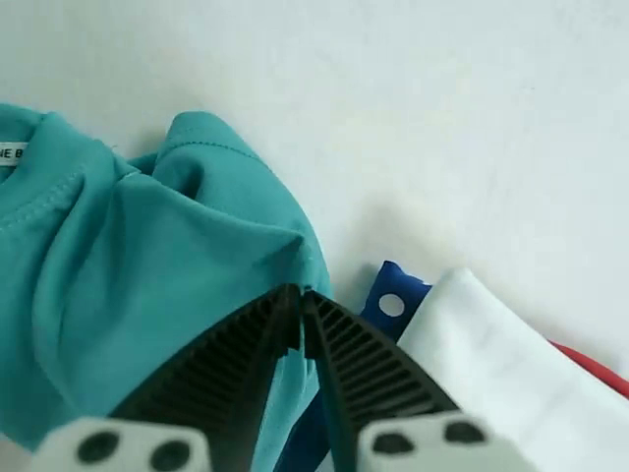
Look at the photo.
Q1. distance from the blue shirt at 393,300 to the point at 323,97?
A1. Roughly 9.7cm

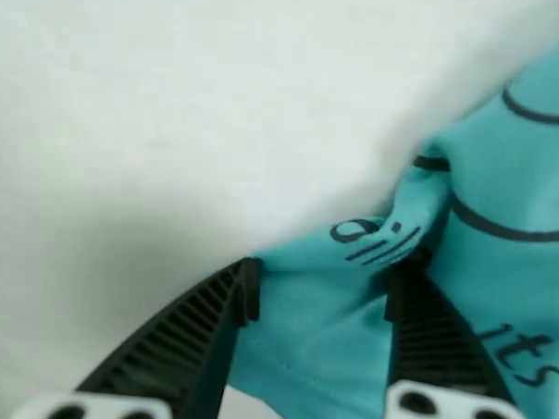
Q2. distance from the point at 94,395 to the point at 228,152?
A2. Roughly 5.8cm

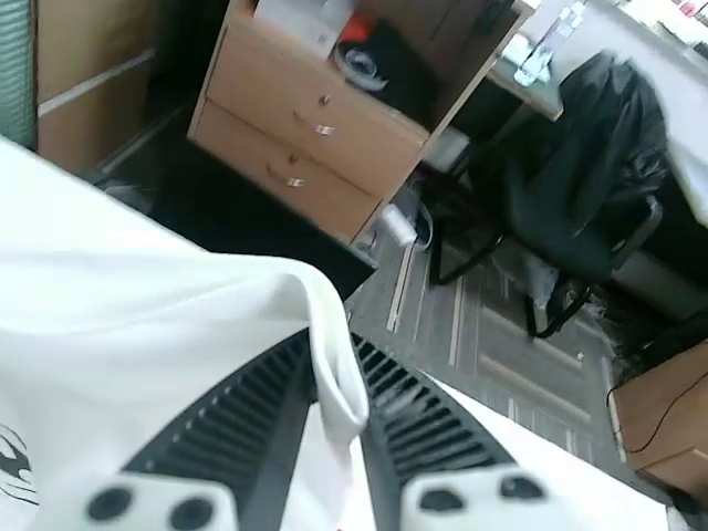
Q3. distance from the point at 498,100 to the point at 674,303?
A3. Roughly 123.1cm

